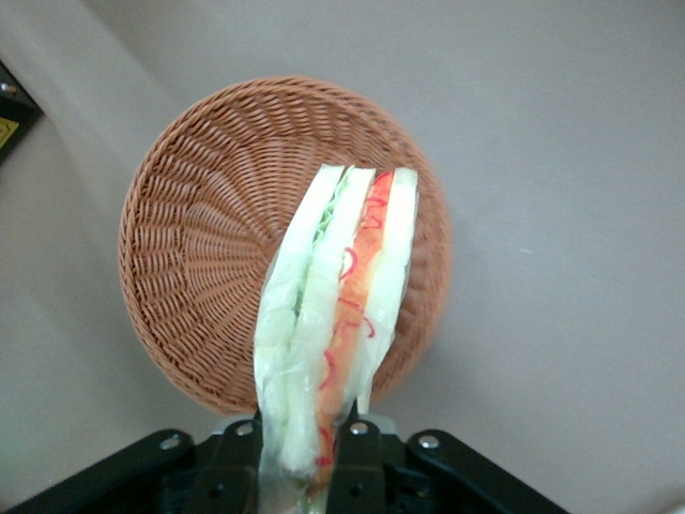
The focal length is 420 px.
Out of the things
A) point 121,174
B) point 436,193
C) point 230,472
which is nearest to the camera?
point 230,472

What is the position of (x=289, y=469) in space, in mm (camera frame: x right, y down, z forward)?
(-16, 59, 118)

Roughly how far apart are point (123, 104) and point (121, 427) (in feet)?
1.12

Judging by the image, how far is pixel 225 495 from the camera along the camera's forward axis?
8.4 cm

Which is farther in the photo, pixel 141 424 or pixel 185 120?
pixel 141 424

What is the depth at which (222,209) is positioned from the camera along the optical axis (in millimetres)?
395

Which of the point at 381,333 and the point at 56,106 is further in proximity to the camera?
the point at 56,106

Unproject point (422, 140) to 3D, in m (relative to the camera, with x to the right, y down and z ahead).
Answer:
(0.068, -0.108, 0.369)

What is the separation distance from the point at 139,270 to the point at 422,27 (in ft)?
1.10

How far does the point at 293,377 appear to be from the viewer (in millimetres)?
129

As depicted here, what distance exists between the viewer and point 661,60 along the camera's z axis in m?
0.33

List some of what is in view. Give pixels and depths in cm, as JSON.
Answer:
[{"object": "sandwich", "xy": [337, 311], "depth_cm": 14.1}, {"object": "basket", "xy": [203, 268], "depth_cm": 40.1}]

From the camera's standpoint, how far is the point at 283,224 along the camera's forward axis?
0.38 metres

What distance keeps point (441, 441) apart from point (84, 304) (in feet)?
1.50

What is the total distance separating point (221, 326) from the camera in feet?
1.31

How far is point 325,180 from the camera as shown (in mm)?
183

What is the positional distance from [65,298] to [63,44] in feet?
0.89

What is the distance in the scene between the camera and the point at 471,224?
0.36 m
